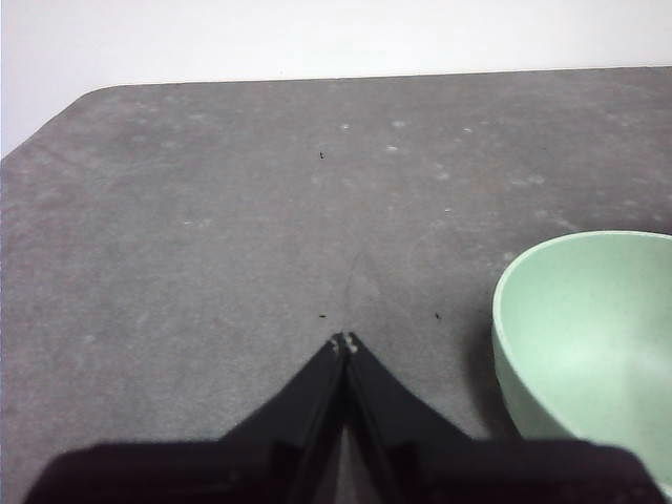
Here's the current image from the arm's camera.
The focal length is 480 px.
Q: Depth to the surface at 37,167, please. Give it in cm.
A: 50cm
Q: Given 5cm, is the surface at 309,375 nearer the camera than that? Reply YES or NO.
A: NO
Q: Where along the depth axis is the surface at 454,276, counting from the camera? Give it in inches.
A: 13in
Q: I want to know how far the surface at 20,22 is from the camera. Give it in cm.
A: 68cm
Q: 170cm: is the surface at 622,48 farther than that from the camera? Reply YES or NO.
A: NO
